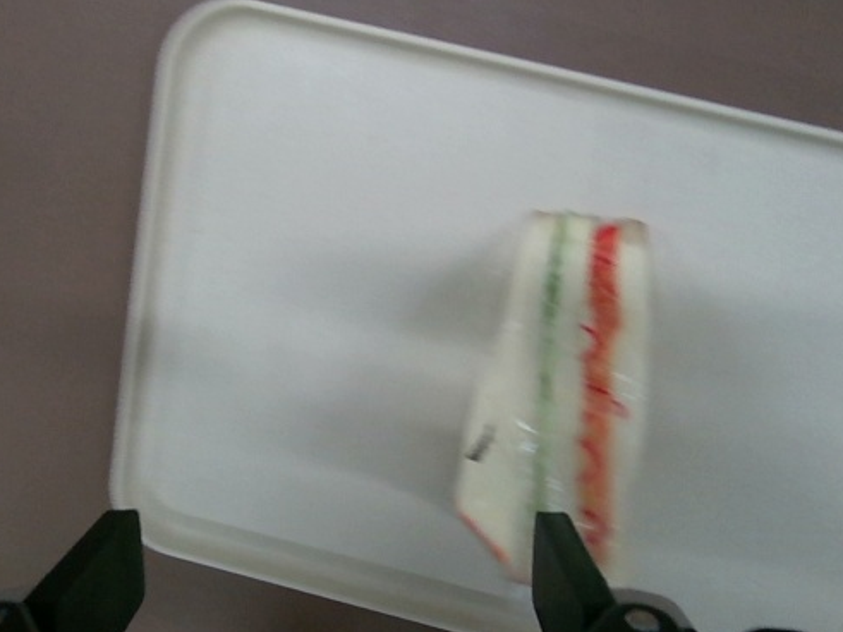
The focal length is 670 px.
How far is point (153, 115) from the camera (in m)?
0.295
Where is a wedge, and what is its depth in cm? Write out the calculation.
Pixel: (569, 395)
Opposite edges: (521, 580), (601, 218)
Size in pixels = sqrt((601 - 521)^2 + (580 - 218)^2) = 371 px
Real size: about 15.4 cm
Distance from the camera = focal length * real size / size in pixels = 670 * 15.4 / 371 = 27.8 cm
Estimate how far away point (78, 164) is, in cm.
30.5
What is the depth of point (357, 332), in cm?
30.8
